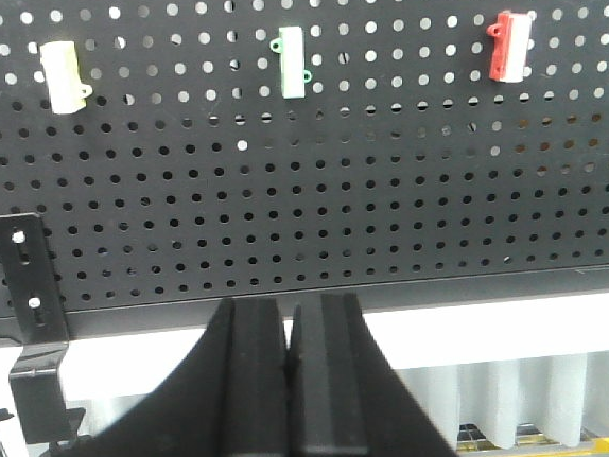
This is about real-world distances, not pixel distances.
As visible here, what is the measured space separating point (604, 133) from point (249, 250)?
0.24m

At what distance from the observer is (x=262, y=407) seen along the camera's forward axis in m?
0.08

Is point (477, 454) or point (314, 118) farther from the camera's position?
point (477, 454)

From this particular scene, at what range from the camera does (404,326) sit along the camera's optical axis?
372mm

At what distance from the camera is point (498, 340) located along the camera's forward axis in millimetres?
367

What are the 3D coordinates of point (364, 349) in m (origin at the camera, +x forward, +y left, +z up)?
(0.092, -0.010, -0.021)

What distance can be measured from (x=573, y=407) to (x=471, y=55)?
1.24 meters

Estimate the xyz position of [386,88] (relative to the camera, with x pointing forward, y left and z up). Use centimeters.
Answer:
(31.7, -5.0, 8.5)

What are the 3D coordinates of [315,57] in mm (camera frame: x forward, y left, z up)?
(305, -7, 101)

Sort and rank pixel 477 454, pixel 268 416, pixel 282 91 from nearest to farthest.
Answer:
pixel 268 416 → pixel 282 91 → pixel 477 454

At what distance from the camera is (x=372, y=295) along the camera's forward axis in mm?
371

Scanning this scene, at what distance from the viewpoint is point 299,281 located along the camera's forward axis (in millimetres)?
361

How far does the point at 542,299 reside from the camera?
0.39 meters

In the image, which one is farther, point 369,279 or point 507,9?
point 369,279

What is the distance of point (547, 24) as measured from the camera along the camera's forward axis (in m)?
0.32

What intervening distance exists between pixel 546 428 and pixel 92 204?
4.601 ft

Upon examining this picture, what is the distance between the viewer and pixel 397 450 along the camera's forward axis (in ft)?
0.22

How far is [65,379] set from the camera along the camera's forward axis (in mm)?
341

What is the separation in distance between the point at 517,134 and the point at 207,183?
0.654ft

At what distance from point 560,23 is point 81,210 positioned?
315 millimetres

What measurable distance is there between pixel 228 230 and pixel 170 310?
7.1 cm

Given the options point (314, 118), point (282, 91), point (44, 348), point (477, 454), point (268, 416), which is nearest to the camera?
point (268, 416)

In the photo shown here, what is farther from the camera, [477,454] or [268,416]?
[477,454]
